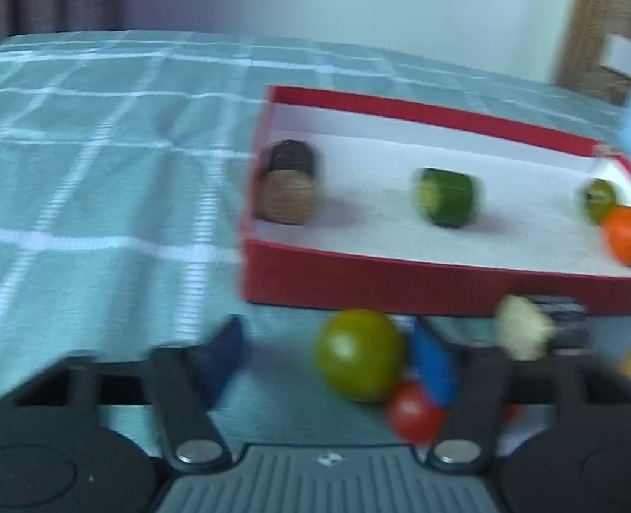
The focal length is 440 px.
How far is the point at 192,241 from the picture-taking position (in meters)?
0.212

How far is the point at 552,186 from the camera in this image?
0.319 m

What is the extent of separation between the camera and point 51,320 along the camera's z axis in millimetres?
158

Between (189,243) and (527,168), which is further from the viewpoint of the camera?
(527,168)

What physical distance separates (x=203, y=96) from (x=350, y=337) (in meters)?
0.289

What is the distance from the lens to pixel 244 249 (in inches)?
6.57

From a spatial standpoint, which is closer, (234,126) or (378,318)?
(378,318)

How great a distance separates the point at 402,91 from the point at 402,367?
0.366m

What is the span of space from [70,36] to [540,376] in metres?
0.653

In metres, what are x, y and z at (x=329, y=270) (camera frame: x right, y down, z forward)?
(0.006, 0.006, 0.172)

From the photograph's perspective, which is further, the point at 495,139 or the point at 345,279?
the point at 495,139

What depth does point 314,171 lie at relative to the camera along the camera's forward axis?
0.221 m

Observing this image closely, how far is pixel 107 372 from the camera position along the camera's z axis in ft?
0.292

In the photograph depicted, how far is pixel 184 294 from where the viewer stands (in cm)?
18.4

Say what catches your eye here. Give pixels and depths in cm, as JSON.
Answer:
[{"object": "red tomato", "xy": [413, 412], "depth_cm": 13.5}, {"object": "large green tomato", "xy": [360, 363], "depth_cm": 14.2}, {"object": "small green tomato", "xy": [596, 197], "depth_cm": 27.0}, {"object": "green checked cloth", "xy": [46, 175], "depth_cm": 23.3}, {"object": "red tray", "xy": [472, 282], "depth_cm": 17.6}, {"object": "orange", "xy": [630, 234], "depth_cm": 23.7}]

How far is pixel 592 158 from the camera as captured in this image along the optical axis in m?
0.347

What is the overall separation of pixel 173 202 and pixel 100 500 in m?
0.200

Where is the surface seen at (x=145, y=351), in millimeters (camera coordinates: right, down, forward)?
(-65, 37, 157)
